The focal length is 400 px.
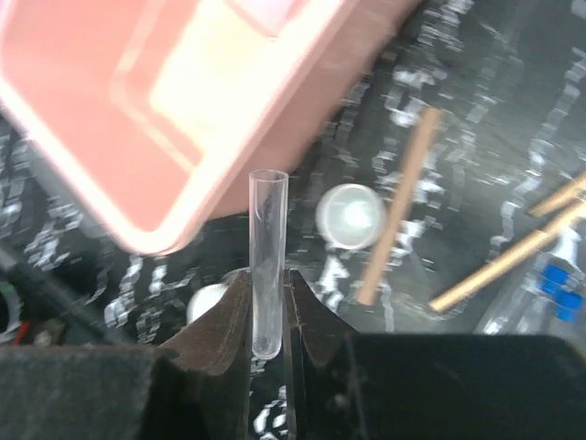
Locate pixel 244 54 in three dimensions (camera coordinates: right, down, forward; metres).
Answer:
(-0.043, -0.143, 0.343)

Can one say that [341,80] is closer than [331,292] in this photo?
Yes

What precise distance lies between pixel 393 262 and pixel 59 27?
0.305 meters

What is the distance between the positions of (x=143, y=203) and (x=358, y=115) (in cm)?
17.4

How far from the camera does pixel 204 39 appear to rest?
1.177 feet

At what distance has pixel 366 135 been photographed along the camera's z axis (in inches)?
12.20

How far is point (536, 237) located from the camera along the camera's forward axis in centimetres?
26.2

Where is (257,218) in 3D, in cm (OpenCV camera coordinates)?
(-1.2, 0.0, 13.3)

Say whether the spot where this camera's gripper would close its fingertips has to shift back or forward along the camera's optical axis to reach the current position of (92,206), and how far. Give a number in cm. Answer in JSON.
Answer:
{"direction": "forward", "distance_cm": 8.2}

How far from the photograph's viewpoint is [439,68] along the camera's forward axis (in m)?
0.287

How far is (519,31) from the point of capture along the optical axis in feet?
0.874

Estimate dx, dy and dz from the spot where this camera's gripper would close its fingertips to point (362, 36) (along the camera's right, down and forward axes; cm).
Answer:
(5.6, -13.0, 9.3)

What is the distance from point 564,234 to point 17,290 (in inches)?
23.27

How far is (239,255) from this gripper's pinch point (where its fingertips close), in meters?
0.217

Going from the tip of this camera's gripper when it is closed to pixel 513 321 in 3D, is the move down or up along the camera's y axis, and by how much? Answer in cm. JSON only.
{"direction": "down", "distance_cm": 5.0}

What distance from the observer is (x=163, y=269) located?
0.400 metres

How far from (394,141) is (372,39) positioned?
0.245 feet

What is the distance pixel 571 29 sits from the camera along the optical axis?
255 millimetres

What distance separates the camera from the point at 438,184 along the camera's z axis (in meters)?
0.291

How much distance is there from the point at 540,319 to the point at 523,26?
19.3 centimetres

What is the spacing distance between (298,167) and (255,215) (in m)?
0.202

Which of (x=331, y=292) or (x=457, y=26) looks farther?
(x=331, y=292)

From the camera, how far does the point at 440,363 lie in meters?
0.032

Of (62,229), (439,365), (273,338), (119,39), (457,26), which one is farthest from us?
(62,229)

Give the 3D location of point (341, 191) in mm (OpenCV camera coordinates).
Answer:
(34, -20, 284)

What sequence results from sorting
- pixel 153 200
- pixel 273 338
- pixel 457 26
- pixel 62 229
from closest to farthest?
1. pixel 273 338
2. pixel 153 200
3. pixel 457 26
4. pixel 62 229

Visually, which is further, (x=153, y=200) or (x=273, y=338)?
(x=153, y=200)
